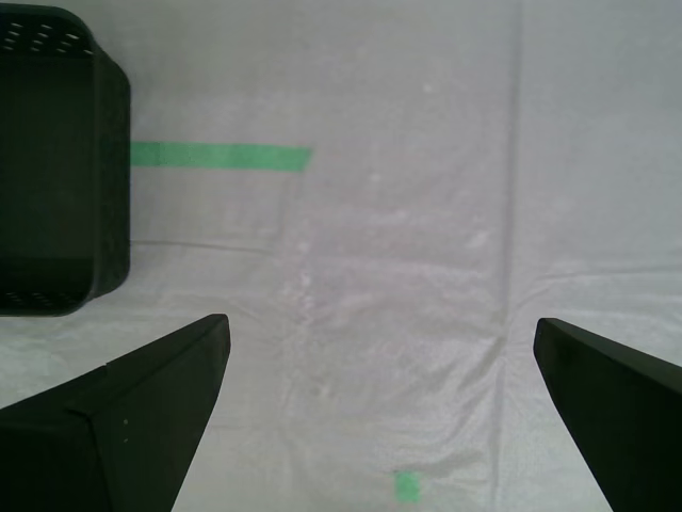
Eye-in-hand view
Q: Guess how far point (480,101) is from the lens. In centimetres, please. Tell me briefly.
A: 33 cm or so.
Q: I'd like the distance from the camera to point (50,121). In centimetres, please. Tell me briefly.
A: About 31 cm from the camera.
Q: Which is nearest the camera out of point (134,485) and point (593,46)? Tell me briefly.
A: That would be point (134,485).
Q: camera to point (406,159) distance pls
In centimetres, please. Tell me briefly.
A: 33 cm or so.
